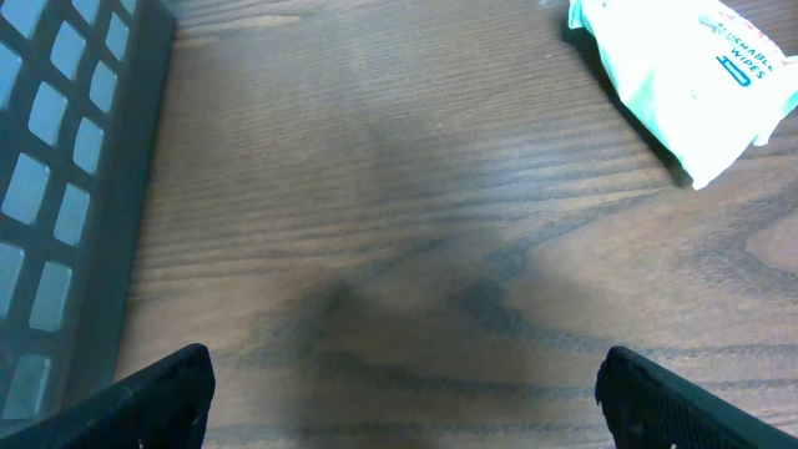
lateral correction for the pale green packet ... right
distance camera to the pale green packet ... 7 in
